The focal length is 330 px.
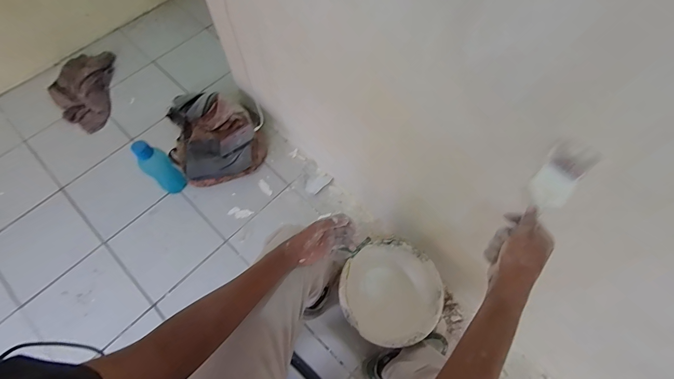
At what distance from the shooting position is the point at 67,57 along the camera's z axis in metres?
1.579

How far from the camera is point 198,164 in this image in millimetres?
1296

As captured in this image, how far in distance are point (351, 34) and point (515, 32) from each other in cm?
49.3

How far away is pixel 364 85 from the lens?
114.3cm

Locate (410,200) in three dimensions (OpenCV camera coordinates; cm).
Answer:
(28.0, 4.0, 125.2)

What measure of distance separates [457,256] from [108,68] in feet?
5.799

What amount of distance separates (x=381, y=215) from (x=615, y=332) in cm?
77.3

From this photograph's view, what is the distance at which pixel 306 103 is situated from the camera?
3.831ft

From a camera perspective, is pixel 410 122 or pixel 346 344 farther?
pixel 410 122

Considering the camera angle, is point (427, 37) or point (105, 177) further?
point (105, 177)

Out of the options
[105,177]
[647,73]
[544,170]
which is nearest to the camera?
[544,170]

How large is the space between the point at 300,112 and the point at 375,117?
10.77 inches

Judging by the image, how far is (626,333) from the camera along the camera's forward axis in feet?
3.060

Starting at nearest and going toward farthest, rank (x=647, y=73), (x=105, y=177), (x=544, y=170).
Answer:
(x=544, y=170)
(x=647, y=73)
(x=105, y=177)

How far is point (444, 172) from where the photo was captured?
121.0 cm

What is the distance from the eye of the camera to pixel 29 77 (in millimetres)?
1522

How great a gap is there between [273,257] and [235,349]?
0.519 feet

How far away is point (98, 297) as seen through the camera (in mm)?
1149

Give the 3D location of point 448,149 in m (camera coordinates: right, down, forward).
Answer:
(0.405, -0.144, 1.197)

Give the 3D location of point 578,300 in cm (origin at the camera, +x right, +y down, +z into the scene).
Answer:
(75.8, 35.0, 103.9)

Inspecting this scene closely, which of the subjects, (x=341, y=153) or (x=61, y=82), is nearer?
(x=341, y=153)

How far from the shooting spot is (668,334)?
87.9 cm

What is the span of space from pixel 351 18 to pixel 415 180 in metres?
0.597
